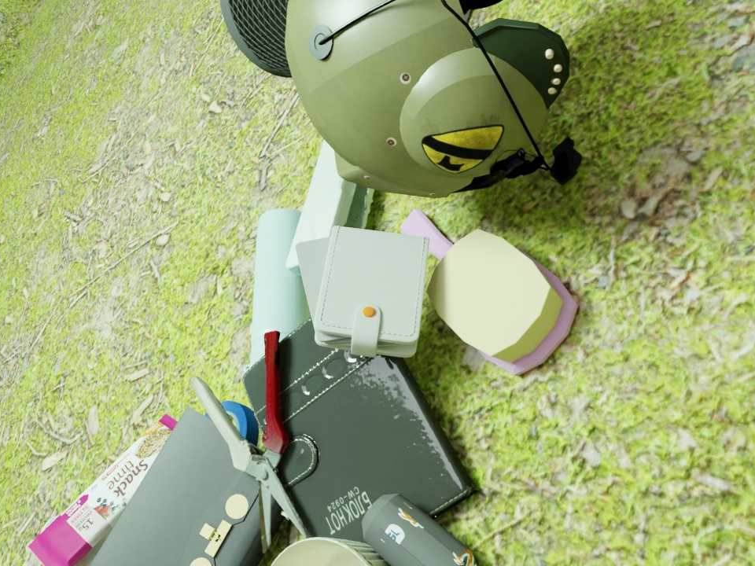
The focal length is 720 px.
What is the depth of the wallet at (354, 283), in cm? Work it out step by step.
Edge pixels: (362, 228), (362, 356)
Actual size across the line of sight ≈ 10.9 cm
Apparent size = 356 - 228 = 128 px
Distance = focal length * actual size / apparent size = 720 * 10.9 / 128 = 61.3 cm
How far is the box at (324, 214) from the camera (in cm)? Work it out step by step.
Edge pixels: (329, 144), (290, 269)
Actual size across the line of sight ≈ 14.2 cm
Apparent size = sqrt((329 - 290)^2 + (269 - 144)^2) = 131 px
Distance = focal length * actual size / apparent size = 720 * 14.2 / 131 = 78.0 cm
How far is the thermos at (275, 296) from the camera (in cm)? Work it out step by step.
Edge pixels: (270, 210), (260, 358)
Actual size across the line of sight ≈ 16.1 cm
Apparent size = sqrt((270 - 260)^2 + (358 - 210)^2) = 148 px
Distance = focal length * actual size / apparent size = 720 * 16.1 / 148 = 78.3 cm
